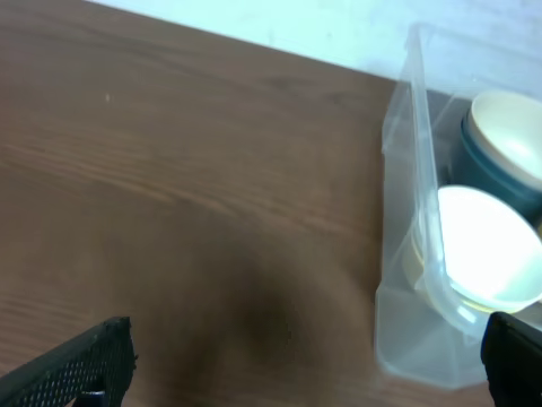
depth of the container at (429, 326)
In inches, please. No need to be exact.
~9 in

Looking at the image, does the container at (429, 326) sit to the right of the end effector? Answer yes or no.
yes

Compute the distance from the fingertips to the blue cup at (474, 171). In inches, please. No need to be exact.
~14 in

How far left or right of the fingertips is the white bowl at (495, 253), in inches? No need to be exact.
right by 7 in

